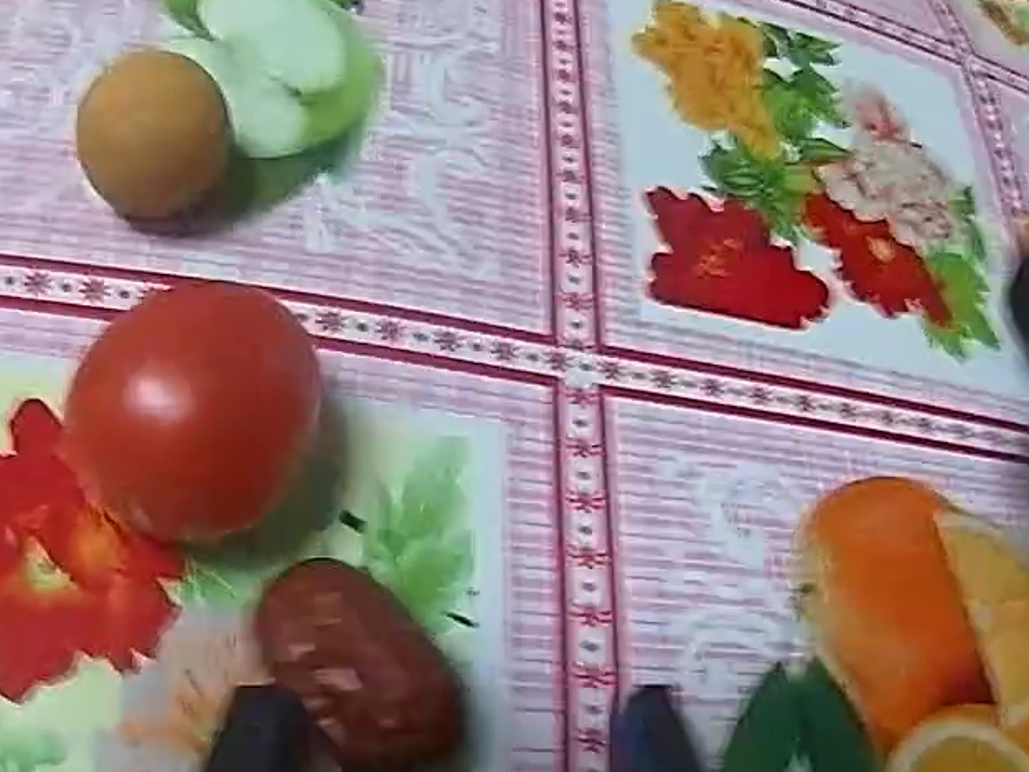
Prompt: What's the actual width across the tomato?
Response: 3.0 cm

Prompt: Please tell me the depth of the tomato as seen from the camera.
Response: 11.8 cm

